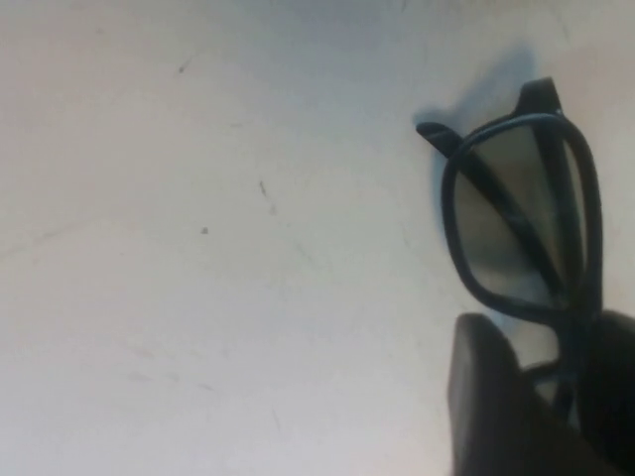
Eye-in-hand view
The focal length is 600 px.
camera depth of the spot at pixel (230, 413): 21 cm.
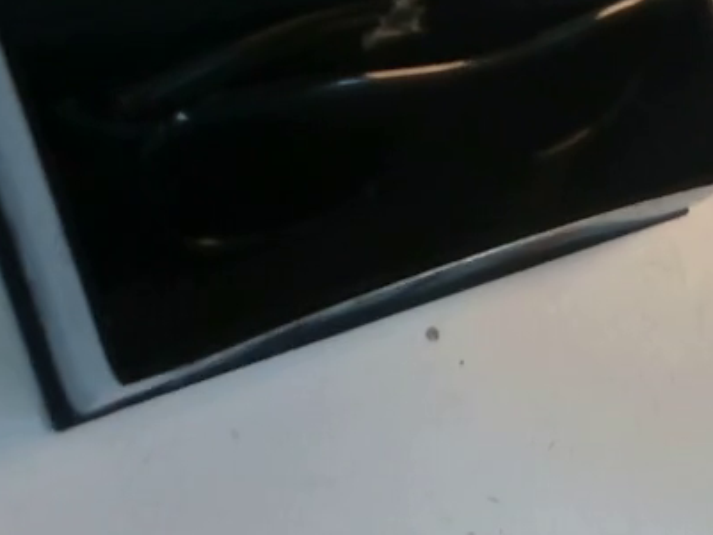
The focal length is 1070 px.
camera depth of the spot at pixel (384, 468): 24 cm.
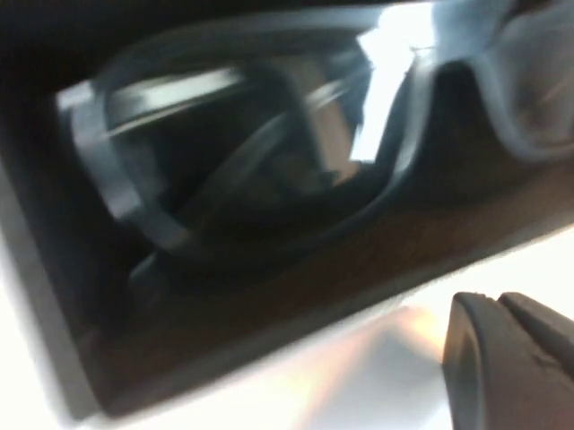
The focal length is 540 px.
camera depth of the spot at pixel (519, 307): 10 cm.
